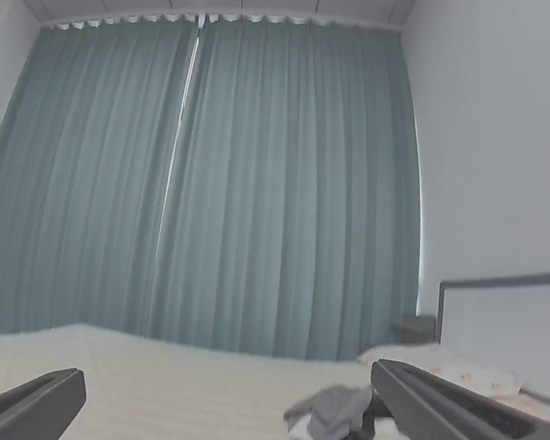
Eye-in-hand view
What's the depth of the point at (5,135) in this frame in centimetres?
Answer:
199
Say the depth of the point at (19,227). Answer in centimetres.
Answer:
184
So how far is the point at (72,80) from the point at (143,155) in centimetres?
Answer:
105
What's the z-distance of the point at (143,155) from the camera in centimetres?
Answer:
200
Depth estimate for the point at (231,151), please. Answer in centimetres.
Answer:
205
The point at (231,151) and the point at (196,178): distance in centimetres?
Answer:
30
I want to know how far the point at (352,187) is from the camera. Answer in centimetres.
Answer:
205
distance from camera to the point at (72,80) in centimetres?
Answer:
213
